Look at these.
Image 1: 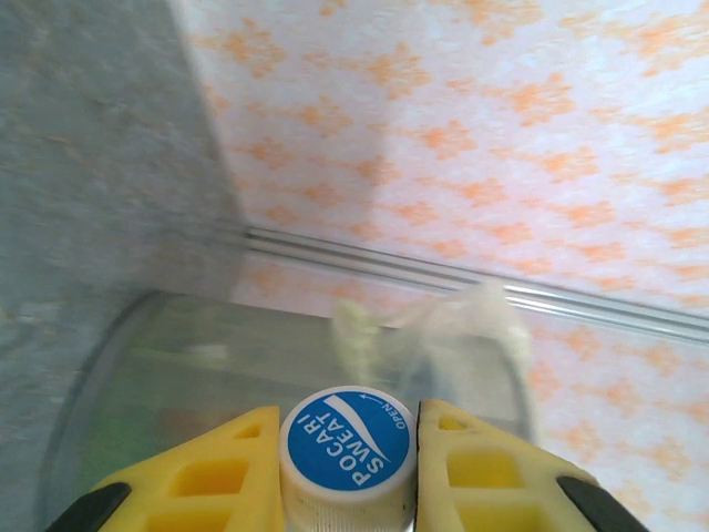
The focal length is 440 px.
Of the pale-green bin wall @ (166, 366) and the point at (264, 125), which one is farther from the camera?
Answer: The point at (264, 125)
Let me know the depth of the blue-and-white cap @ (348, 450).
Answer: About 7.7 cm
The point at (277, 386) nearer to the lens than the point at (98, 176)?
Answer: No
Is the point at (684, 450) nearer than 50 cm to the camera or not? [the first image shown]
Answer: No
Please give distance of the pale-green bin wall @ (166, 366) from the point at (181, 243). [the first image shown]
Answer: About 13.2 cm
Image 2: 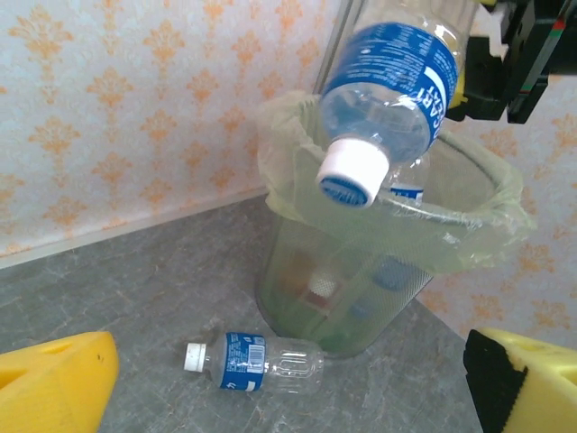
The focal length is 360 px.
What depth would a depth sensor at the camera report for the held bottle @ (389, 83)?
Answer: About 16.2 cm
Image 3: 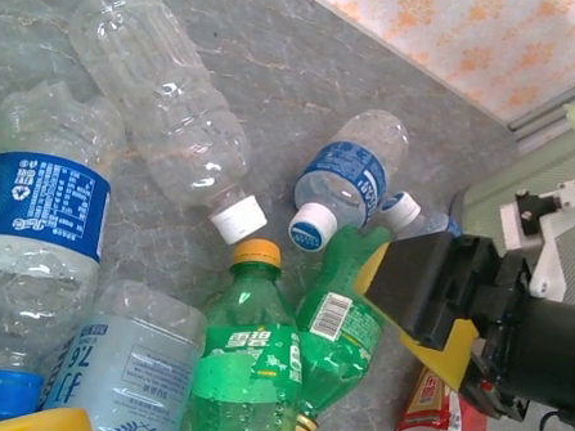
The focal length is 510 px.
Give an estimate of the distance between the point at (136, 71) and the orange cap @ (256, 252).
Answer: About 12.5 cm
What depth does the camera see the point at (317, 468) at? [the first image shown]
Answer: About 7.3 cm
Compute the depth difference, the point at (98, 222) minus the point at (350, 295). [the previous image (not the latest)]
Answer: About 16.9 cm
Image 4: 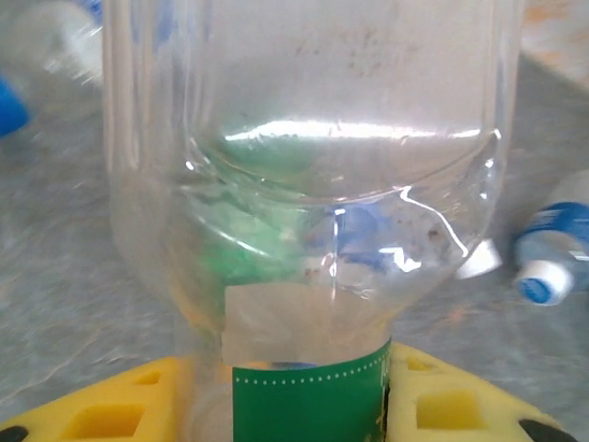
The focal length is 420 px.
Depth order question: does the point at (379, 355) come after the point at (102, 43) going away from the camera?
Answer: No
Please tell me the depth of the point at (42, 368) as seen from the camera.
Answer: About 20.1 cm
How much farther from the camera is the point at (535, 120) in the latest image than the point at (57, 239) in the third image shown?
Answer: 24.8 cm
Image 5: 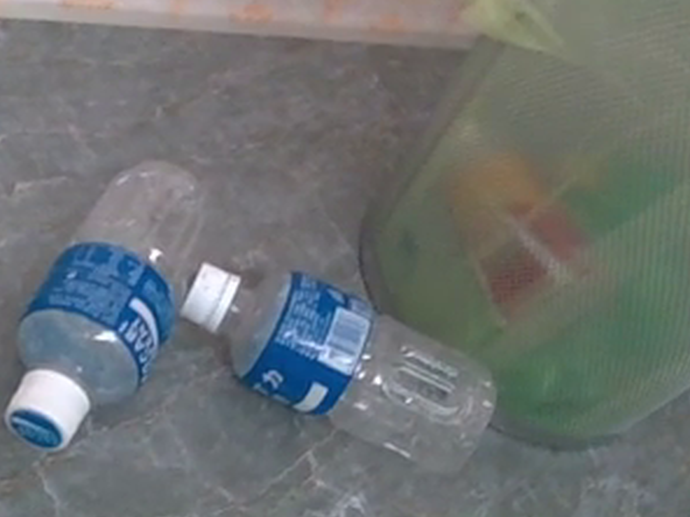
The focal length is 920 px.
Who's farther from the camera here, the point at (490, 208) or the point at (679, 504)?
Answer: The point at (679, 504)
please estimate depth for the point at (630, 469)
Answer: About 57.7 cm
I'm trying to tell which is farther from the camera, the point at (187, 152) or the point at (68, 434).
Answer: The point at (187, 152)
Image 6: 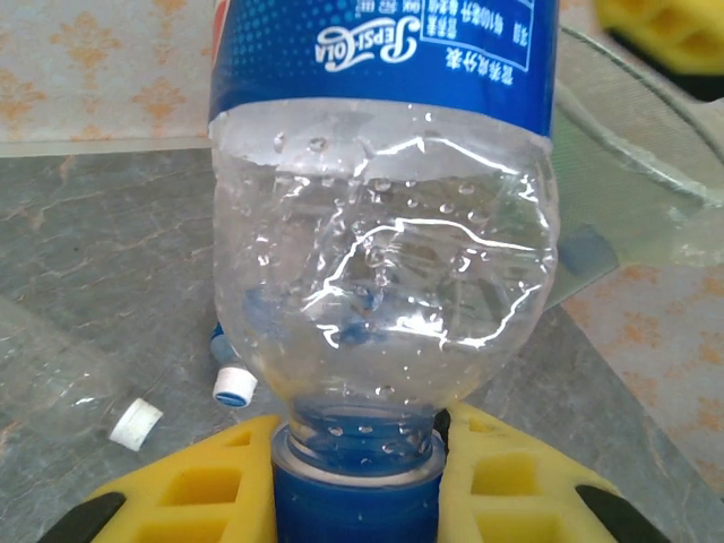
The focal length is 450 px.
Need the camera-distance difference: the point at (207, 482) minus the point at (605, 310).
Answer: About -60.5 cm
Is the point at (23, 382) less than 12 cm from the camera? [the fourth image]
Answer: No
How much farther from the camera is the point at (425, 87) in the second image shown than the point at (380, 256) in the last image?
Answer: 10.1 cm
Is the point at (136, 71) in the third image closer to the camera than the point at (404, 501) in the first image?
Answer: No
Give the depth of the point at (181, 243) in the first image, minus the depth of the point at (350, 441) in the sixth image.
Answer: 32.7 cm
